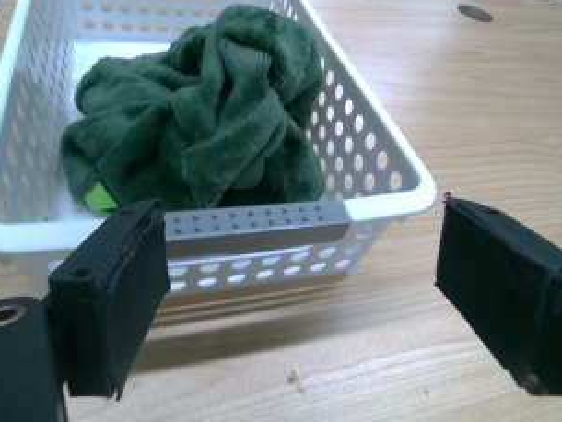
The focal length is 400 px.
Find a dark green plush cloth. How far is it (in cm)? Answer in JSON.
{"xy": [187, 139], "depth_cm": 18.2}
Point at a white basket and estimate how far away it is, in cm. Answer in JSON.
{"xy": [83, 21], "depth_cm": 30.9}
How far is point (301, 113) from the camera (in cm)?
25.3
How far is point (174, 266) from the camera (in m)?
0.167
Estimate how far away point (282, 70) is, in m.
0.191
